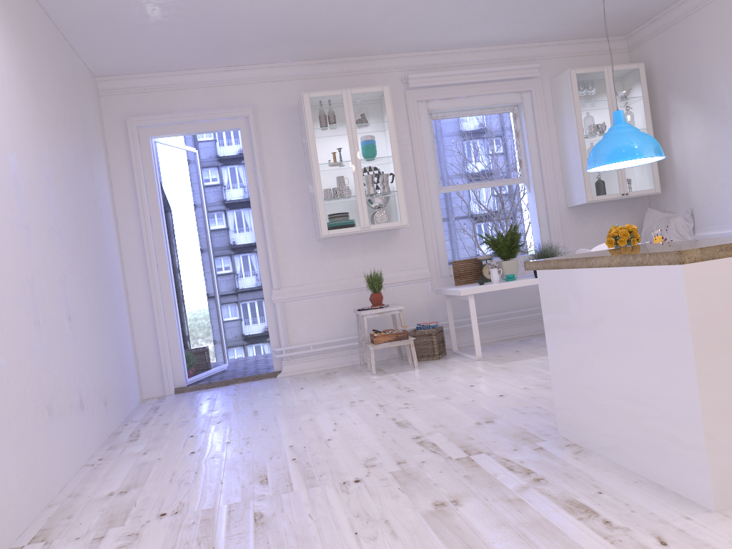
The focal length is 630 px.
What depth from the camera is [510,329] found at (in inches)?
253

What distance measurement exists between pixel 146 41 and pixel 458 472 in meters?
4.15

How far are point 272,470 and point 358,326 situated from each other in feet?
9.40

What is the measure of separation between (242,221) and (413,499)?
7.24m

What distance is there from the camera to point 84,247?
14.6 feet

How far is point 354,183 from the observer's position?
5.76 m

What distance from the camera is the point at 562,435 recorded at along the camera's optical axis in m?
3.01

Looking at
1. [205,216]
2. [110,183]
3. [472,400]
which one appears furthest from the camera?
[205,216]

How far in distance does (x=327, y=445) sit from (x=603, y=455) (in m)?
1.43

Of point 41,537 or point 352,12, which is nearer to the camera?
point 41,537

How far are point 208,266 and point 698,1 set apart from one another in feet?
17.5

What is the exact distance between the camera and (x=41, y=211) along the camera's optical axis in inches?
141

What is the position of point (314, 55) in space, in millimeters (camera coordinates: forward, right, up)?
(5897, -482, 2038)

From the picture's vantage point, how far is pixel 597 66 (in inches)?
261

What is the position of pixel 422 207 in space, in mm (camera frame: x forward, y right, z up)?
(6265, 555, 661)

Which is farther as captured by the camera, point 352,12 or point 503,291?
point 503,291

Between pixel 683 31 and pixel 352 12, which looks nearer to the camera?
pixel 352 12

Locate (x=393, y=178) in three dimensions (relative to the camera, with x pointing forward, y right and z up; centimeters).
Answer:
(582, 25, 88)

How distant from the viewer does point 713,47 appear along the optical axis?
5.56 meters

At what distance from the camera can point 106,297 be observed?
4.89 meters

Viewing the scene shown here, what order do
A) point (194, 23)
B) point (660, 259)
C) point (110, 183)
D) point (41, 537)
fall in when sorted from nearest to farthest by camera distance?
1. point (660, 259)
2. point (41, 537)
3. point (194, 23)
4. point (110, 183)

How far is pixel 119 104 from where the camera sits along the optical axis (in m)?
5.77

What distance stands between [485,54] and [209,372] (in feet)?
14.1
